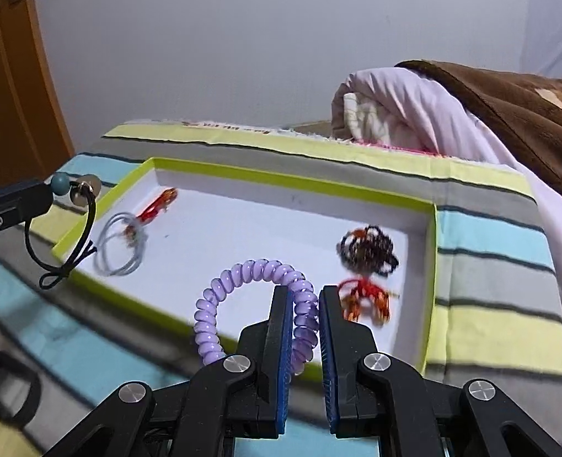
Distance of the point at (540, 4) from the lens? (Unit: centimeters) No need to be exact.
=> 103 cm
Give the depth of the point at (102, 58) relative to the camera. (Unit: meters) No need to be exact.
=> 1.03 m
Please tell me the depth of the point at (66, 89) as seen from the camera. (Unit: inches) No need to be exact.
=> 42 in
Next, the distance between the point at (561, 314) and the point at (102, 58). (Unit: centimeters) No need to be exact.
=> 140 cm
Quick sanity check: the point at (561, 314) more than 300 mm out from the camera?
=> No
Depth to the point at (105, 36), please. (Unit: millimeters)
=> 973 mm
